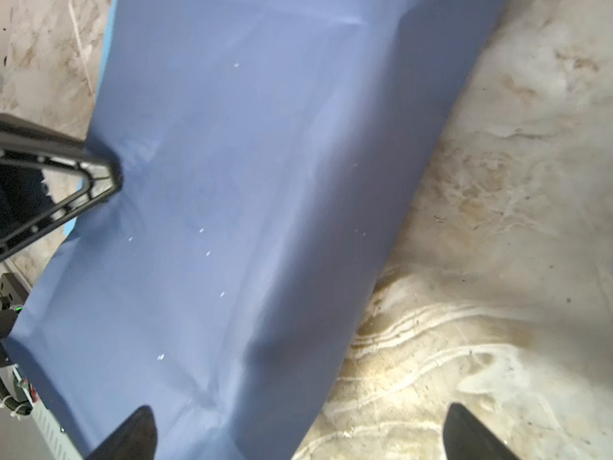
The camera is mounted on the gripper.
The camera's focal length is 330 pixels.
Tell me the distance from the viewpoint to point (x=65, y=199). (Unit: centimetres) 15.9
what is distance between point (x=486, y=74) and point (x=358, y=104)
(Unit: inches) 3.3
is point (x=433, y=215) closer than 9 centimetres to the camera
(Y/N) N
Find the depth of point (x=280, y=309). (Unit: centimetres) 11.6
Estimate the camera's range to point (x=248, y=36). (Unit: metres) 0.117
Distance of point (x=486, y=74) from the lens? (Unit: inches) 5.8
